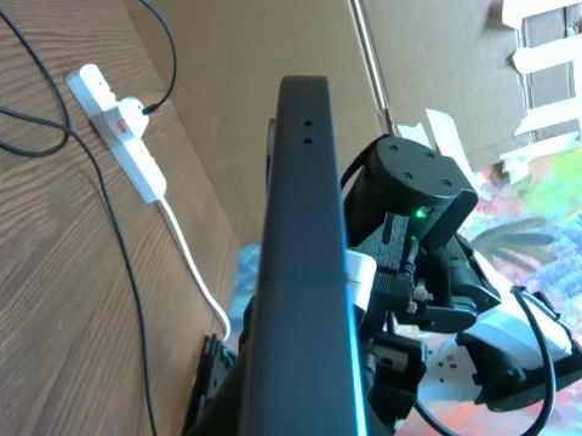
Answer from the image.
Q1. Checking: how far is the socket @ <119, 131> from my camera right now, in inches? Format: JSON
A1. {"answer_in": 20.1}

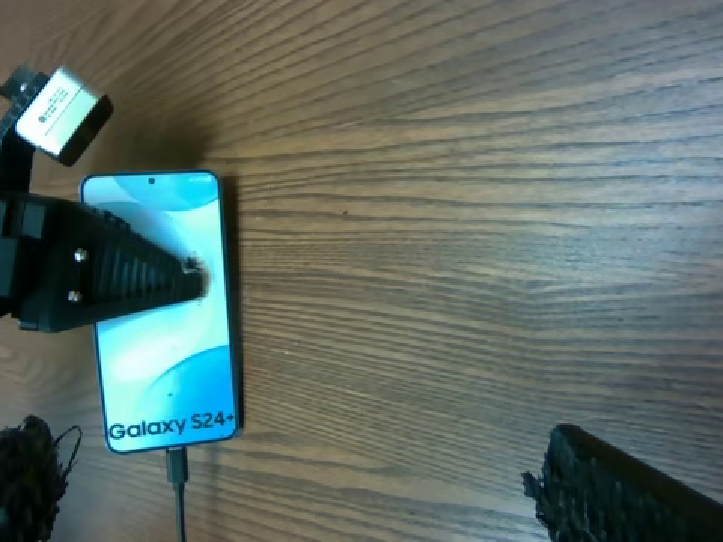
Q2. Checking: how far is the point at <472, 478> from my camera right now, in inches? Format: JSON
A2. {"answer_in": 8.5}

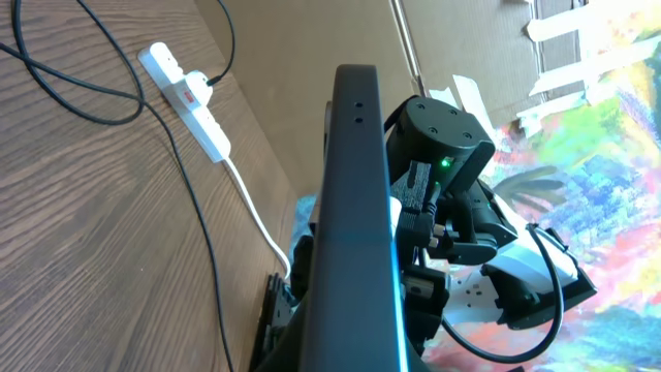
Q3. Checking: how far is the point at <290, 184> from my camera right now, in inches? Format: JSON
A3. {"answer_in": 39.5}

